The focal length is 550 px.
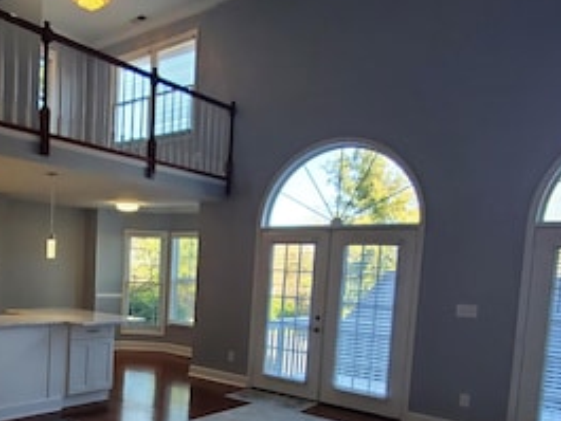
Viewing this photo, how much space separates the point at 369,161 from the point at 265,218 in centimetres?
132

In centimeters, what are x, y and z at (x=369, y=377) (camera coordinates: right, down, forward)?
(88, 178, 598)

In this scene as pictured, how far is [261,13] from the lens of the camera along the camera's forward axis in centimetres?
723

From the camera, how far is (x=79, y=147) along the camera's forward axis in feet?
15.9

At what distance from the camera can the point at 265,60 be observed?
23.4 ft

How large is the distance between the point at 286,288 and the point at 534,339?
7.98 ft

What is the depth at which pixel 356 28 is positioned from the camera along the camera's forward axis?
658 cm

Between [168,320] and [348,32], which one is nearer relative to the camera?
[348,32]

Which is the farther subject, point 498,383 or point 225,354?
point 225,354

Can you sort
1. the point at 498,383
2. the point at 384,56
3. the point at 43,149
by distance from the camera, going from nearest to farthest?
1. the point at 43,149
2. the point at 498,383
3. the point at 384,56

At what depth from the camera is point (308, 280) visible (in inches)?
255

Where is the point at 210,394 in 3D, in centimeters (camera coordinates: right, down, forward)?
(-80, 212, 610)

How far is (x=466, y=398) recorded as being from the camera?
549 centimetres

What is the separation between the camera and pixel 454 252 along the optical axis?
575 centimetres

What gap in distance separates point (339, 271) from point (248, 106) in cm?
237

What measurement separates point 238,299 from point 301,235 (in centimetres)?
114

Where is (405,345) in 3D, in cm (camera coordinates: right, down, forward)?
(118, 139, 584)

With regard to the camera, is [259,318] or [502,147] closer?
[502,147]

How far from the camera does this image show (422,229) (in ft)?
19.4

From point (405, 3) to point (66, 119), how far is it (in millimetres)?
3984

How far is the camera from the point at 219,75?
24.5ft

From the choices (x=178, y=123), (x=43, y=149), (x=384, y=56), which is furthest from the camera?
(x=178, y=123)

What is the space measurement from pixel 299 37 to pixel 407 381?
3.97m
